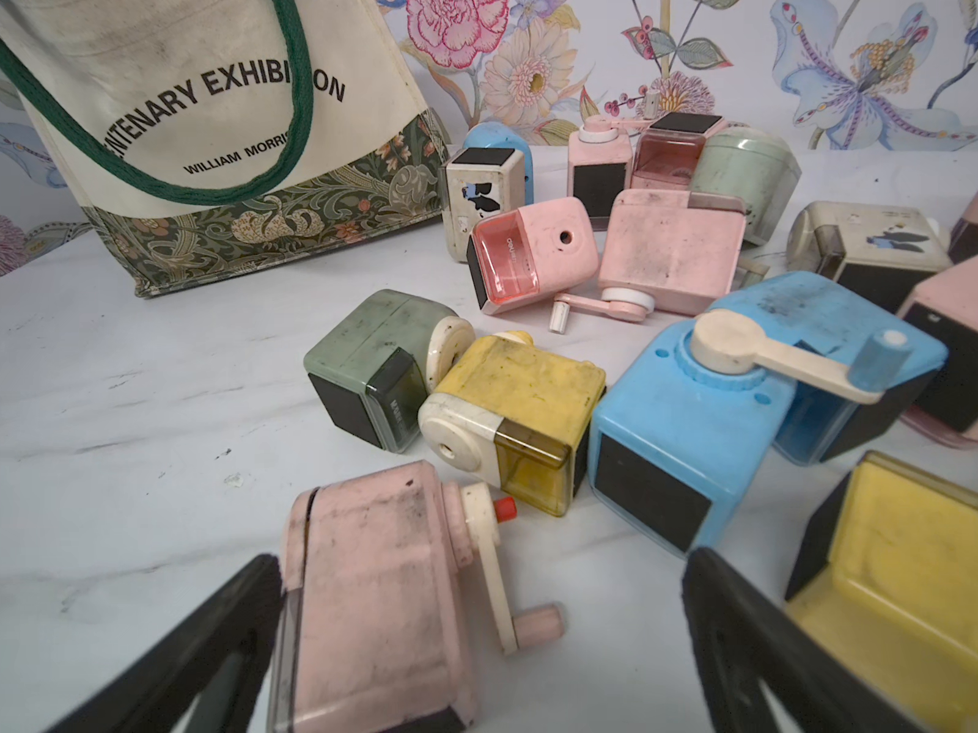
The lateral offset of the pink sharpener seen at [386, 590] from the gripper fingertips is 0.030m left.
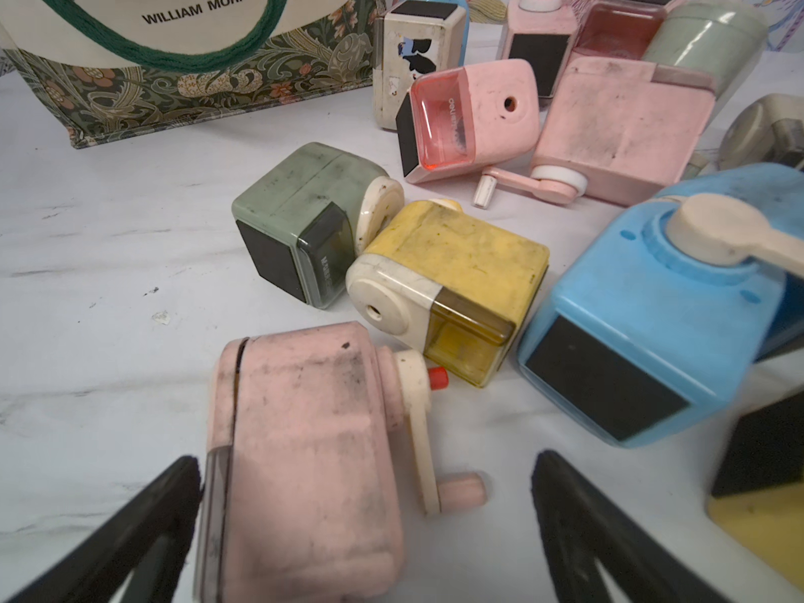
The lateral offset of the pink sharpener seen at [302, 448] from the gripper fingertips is 0.019m left.
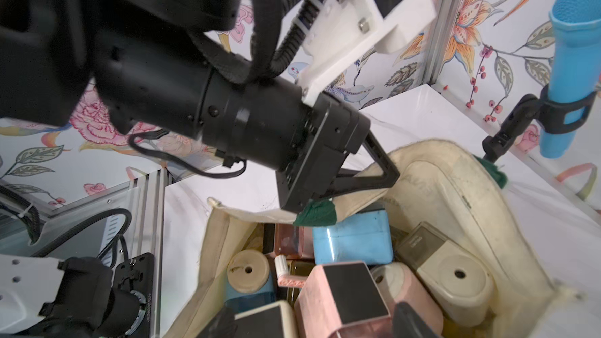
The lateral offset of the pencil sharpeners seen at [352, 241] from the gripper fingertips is 0.037m right.
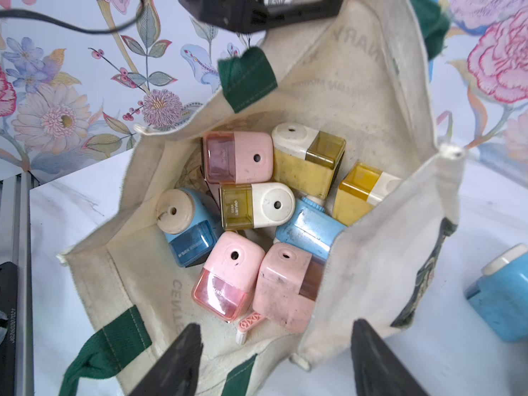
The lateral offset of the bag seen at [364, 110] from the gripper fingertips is 0.088m right.
